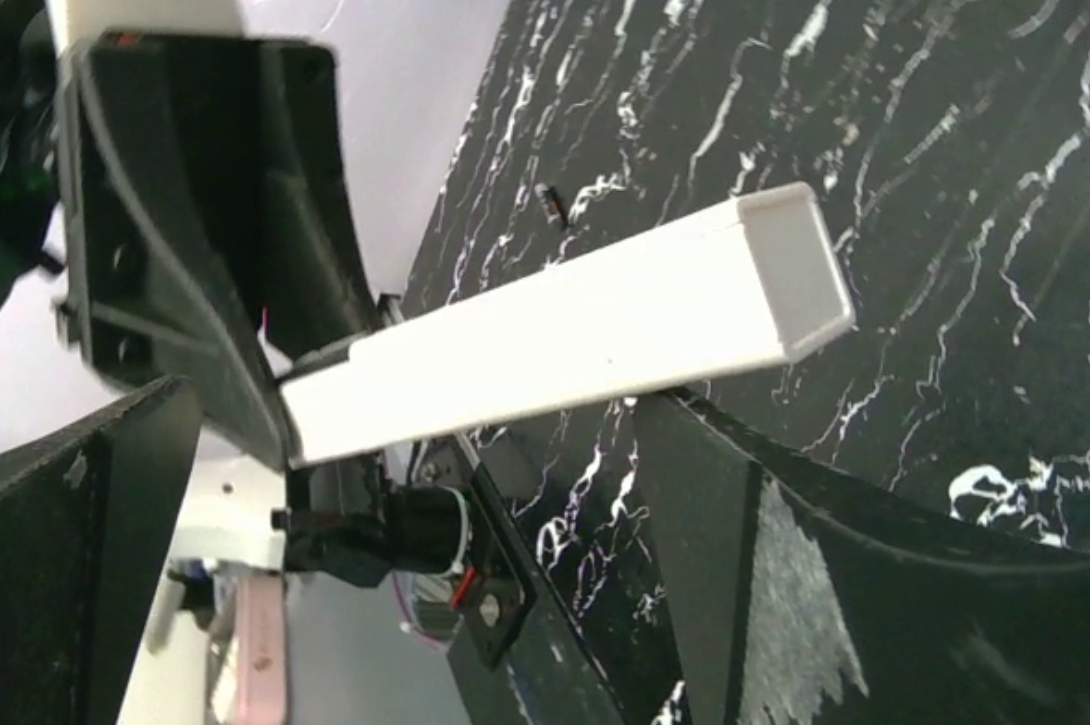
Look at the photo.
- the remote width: 2.3 cm
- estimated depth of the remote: 13.4 cm
